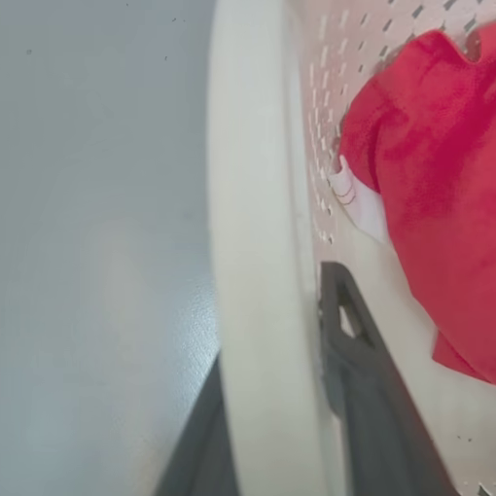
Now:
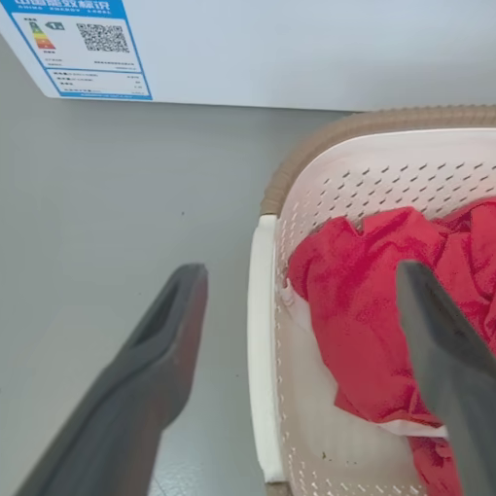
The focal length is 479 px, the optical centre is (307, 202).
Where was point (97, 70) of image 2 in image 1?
out of view
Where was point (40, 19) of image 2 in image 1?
out of view
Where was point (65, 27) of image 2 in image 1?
out of view
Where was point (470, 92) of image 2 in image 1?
out of view
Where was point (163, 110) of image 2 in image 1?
out of view
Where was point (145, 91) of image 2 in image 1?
out of view
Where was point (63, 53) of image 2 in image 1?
out of view
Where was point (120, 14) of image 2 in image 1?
out of view
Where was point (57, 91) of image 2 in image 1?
out of view
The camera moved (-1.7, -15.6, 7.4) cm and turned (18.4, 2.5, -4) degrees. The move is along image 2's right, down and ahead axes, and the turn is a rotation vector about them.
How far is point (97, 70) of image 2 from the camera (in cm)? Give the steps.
Same point in image 1: out of view, so can't triangulate
Depth: about 32.3 cm
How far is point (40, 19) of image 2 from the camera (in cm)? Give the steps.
Same point in image 1: out of view, so can't triangulate
Depth: about 27.5 cm
